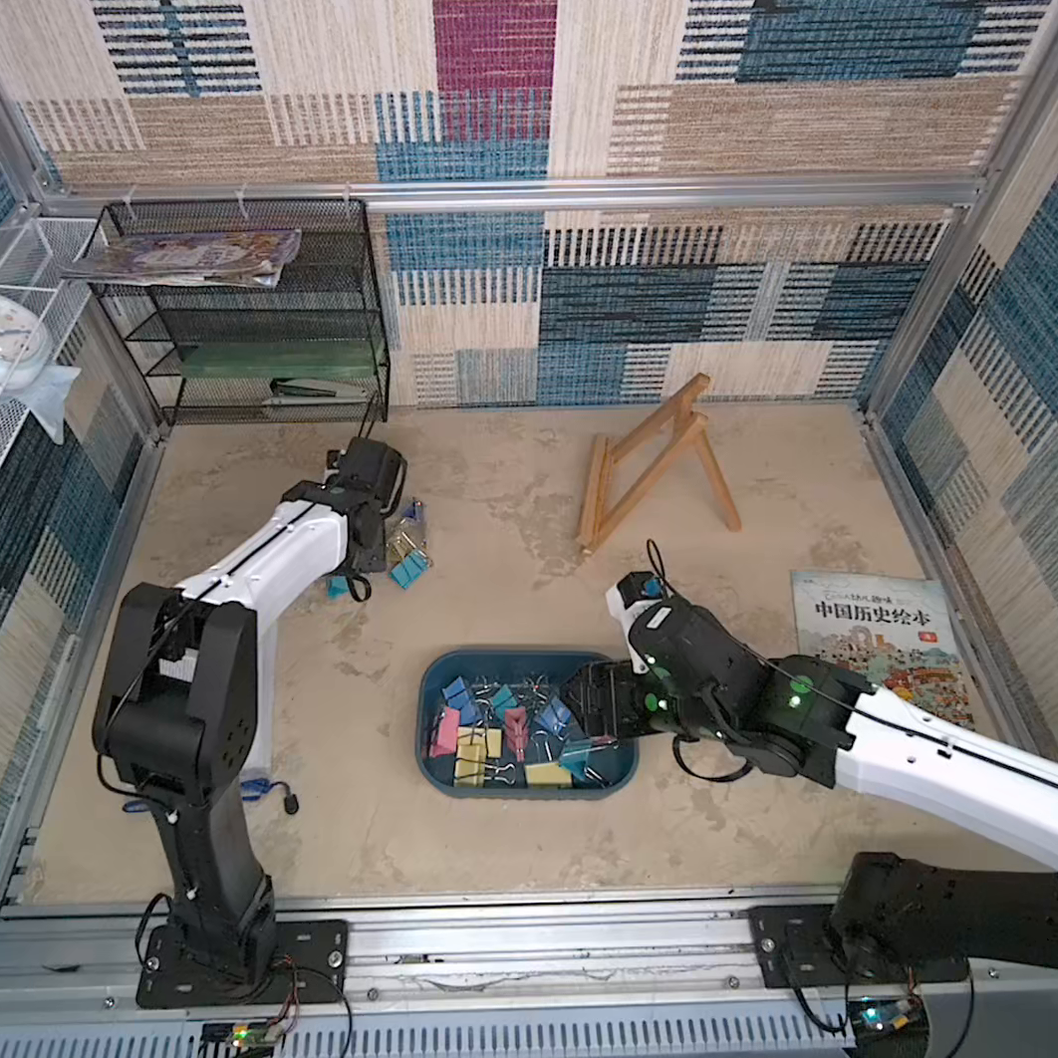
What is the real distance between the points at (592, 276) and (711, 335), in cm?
22.6
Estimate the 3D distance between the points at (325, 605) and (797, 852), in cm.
63.0
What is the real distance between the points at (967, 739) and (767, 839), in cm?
39.5
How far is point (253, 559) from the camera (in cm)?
58.5
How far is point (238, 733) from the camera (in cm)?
52.3
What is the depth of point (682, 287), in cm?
110.1
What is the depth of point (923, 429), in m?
1.148
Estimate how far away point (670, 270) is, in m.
1.079
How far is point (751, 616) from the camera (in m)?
1.000
